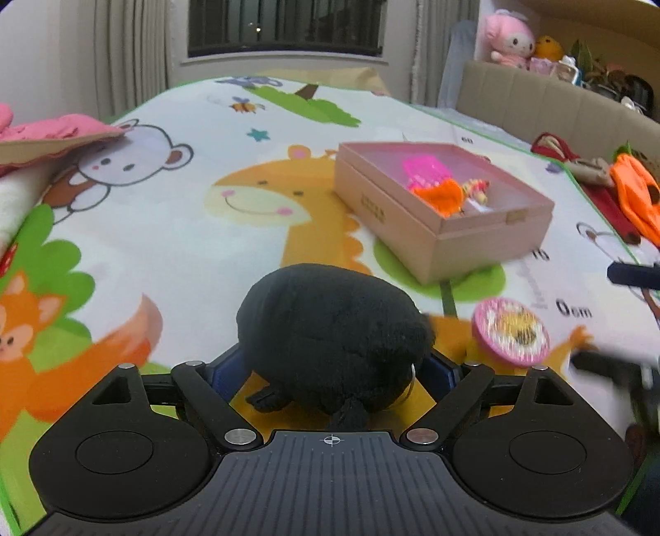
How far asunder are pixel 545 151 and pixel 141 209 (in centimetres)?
106.7

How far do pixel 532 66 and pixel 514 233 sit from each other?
1.600 m

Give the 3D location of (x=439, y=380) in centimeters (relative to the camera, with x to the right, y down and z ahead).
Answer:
(4.1, 4.1, 10.7)

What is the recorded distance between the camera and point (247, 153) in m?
0.468

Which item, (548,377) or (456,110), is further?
(456,110)

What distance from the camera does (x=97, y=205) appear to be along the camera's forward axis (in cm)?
29.4

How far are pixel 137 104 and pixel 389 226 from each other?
194.8cm

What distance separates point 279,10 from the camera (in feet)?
5.022

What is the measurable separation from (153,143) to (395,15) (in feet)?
7.381

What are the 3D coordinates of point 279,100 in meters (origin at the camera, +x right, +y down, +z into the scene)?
(-0.118, -0.394, 0.622)

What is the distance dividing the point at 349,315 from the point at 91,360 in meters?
0.196

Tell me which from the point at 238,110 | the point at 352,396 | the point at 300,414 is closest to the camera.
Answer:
the point at 352,396

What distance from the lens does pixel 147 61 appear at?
50.35 inches

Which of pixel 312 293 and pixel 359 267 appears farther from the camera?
pixel 359 267

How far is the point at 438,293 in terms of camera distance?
250mm

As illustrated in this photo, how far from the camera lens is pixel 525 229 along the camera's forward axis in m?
0.275

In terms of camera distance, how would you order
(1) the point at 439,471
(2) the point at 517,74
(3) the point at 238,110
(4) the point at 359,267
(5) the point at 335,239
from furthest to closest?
(2) the point at 517,74
(3) the point at 238,110
(5) the point at 335,239
(4) the point at 359,267
(1) the point at 439,471

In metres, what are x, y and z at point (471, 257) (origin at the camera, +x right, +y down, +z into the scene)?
(0.127, -0.013, 0.259)

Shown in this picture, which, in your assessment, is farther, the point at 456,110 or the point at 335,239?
the point at 456,110

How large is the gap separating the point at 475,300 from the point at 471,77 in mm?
1591

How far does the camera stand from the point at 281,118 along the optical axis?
1.893ft

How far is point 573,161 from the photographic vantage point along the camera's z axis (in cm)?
61.3

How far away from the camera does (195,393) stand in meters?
0.075
